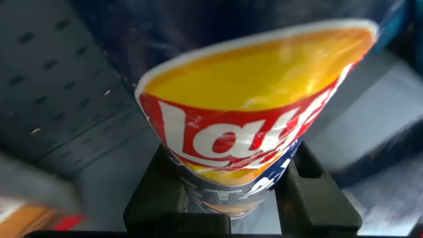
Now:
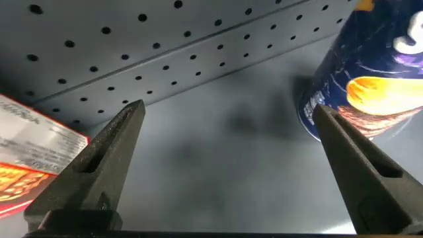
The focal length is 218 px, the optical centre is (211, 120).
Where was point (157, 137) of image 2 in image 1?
[125, 172]
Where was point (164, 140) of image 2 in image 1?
[131, 173]
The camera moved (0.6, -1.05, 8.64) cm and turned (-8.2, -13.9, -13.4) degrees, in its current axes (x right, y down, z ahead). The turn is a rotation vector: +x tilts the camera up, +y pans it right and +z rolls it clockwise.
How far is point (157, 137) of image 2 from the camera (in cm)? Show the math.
In image 1: (125, 172)
Lens distortion: small
Without the rotation = (125, 172) rotated by (8.2, 13.9, 13.4) degrees = (177, 124)
Parallax in x = 177 - 157 = 20 px
Pixels from centre = 177 - 211 = -34 px
Depth = (focal length * move right - pixels from centre * move ahead) / parallax = (218 * 0.6 - (-34) * 8.64) / 20 = (130.8 - (-293.76)) / 20 = 424.56 / 20 = 21.2 cm
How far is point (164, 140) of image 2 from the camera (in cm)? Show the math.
In image 1: (131, 173)
Lens distortion: small
Without the rotation = (131, 173) rotated by (8.2, 13.9, 13.4) degrees = (182, 126)
Parallax in x = 182 - 164 = 18 px
Pixels from centre = 182 - 211 = -29 px
Depth = (focal length * move right - pixels from centre * move ahead) / parallax = (218 * 0.6 - (-29) * 8.64) / 18 = (130.8 - (-250.56)) / 18 = 381.36 / 18 = 21.2 cm
